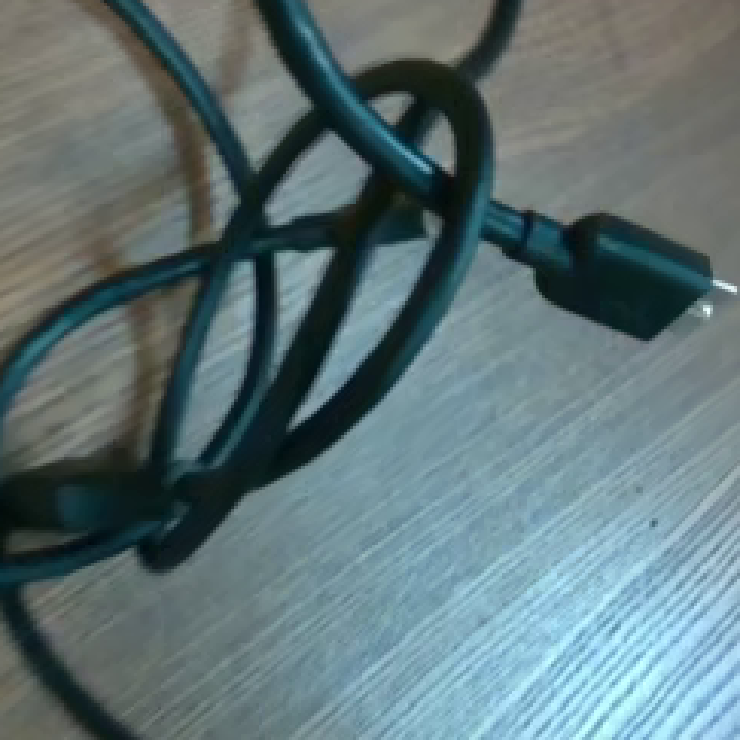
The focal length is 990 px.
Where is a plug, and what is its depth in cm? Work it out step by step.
Position in the image: (619, 275)
Opposite edges: (603, 325), (644, 230)
Apparent size = sqrt((644 - 603)**2 + (325 - 230)**2) = 103 px
Real size ~ 1.5 cm
Depth = focal length * real size / apparent size = 990 * 1.5 / 103 = 14.4 cm
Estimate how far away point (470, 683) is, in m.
0.259
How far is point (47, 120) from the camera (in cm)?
20.5
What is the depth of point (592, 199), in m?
0.287
